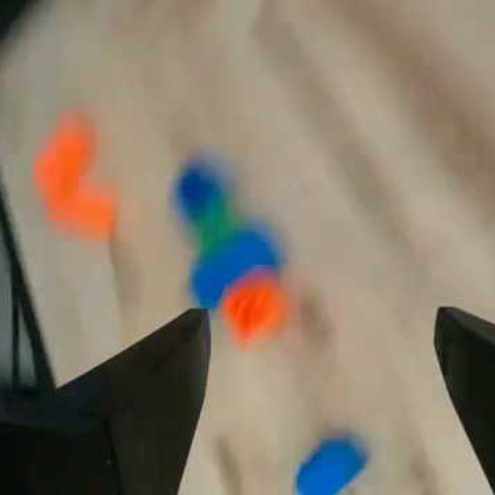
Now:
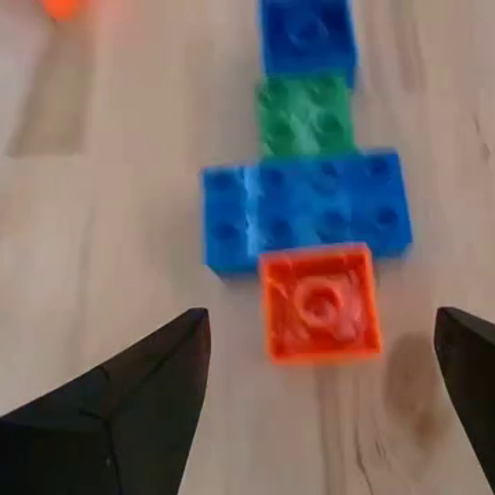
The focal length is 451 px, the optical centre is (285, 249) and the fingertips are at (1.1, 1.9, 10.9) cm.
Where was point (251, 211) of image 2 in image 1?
[208, 276]
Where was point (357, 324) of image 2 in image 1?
[279, 303]
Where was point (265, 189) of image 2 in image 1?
[209, 263]
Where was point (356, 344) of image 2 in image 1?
[283, 311]
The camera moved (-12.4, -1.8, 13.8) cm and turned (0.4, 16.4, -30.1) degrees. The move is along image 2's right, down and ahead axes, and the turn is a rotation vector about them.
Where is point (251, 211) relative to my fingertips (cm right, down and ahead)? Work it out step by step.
In image 1: (208, 276)
Lens distortion: small
Corrected for the turn = (208, 276) rotated by (-0.4, -16.4, 30.1) degrees = (66, 200)
Parallax in x = 66 - 251 = -185 px
Pixels from centre = 66 - 285 = -219 px
Depth = (focal length * move right - pixels from centre * move ahead) / parallax = (451 * (-12.4) - (-219) * 13.8) / (-185) = (-5592.4 - (-3022.2)) / (-185) = -2570.2 / (-185) = 13.9 cm
Right of the camera = (x - centre x) * depth / focal length = (251 - 285) * 13.9 / 451 = -1.0 cm
Down from the camera = (y - centre y) * depth / focal length = (211 - 249) * 13.9 / 451 = -1.2 cm
From the fingertips = (right, down, depth) - fingertips = (-1.0, -1.2, 13.9) - (1.1, 1.9, 10.9) = (-2.1, -3.1, 3.0) cm
Between the fingers? no
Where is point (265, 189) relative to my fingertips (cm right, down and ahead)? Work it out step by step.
In image 1: (209, 263)
Lens distortion: small
Corrected for the turn = (209, 263) rotated by (-0.4, -16.4, 30.1) degrees = (75, 188)
Parallax in x = 75 - 265 = -190 px
Pixels from centre = 75 - 285 = -210 px
Depth = (focal length * move right - pixels from centre * move ahead) / parallax = (451 * (-12.4) - (-210) * 13.8) / (-190) = (-5592.4 - (-2898)) / (-190) = -2694.4 / (-190) = 14.2 cm
Right of the camera = (x - centre x) * depth / focal length = (265 - 285) * 14.2 / 451 = -0.6 cm
Down from the camera = (y - centre y) * depth / focal length = (189 - 249) * 14.2 / 451 = -1.9 cm
From the fingertips = (right, down, depth) - fingertips = (-0.6, -1.9, 14.2) - (1.1, 1.9, 10.9) = (-1.7, -3.8, 3.3) cm
Between the fingers? no
